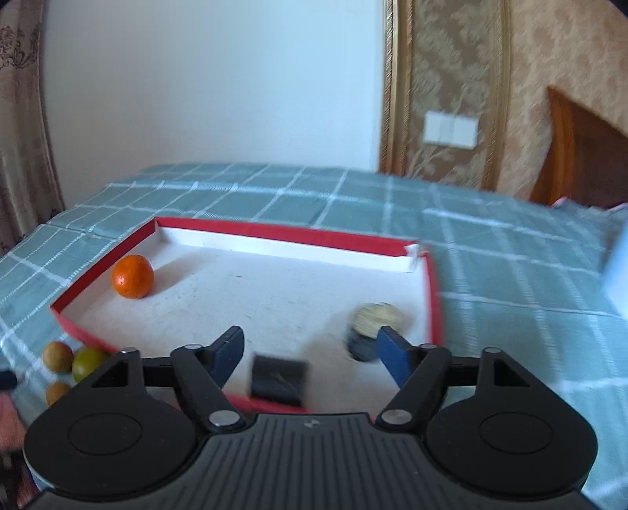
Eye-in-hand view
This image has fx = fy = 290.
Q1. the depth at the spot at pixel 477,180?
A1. Around 31.6 in

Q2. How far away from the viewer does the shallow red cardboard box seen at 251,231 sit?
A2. Around 12.4 in

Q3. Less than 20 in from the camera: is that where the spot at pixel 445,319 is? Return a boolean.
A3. True

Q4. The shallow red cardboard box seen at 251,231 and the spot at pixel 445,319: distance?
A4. Around 8.6 in

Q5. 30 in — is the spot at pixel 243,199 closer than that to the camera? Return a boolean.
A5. True

